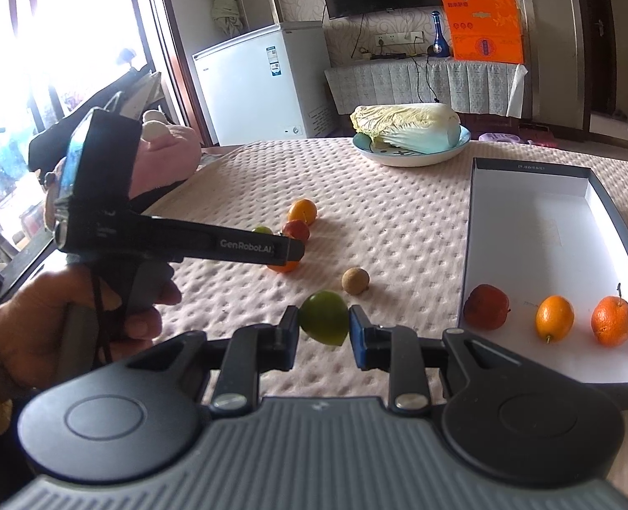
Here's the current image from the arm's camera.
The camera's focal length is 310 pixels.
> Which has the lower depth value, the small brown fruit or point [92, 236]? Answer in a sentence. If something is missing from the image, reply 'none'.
Point [92, 236] is nearer the lens.
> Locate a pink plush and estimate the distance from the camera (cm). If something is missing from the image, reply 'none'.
[167, 156], 54.3 cm
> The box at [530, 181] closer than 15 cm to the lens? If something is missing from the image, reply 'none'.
No.
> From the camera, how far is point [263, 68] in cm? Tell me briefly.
165.1 cm from the camera.
